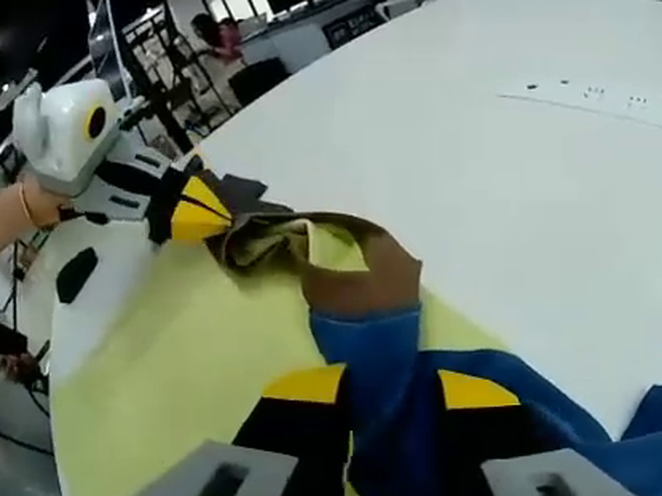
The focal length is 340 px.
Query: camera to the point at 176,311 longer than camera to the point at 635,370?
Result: Yes
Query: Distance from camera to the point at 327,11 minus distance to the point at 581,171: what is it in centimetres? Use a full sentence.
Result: Seen from the camera, the point at 327,11 lies further off than the point at 581,171 by about 152.0 centimetres.
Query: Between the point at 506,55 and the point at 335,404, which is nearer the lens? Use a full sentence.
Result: Of the point at 335,404 and the point at 506,55, the shallower in depth is the point at 335,404.
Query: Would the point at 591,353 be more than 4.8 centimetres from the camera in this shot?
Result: Yes
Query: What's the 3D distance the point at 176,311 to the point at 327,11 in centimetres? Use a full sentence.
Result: Going straight from the point at 176,311 to the point at 327,11 covers 206.1 centimetres.
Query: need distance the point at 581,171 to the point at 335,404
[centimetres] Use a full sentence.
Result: The distance separating the point at 581,171 and the point at 335,404 is roughly 19.4 centimetres.
